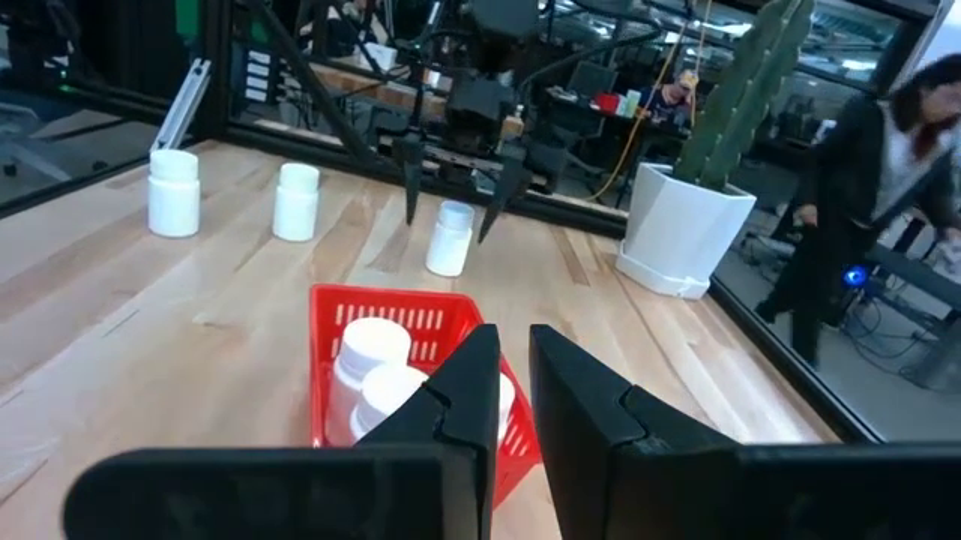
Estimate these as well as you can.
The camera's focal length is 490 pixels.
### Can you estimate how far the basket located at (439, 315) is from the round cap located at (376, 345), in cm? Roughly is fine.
about 10 cm

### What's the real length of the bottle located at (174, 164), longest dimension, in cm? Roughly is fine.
about 8 cm

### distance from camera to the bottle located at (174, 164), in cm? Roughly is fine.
about 42 cm

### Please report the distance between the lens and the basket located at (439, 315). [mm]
about 358 mm

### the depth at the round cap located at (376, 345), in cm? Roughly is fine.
about 26 cm

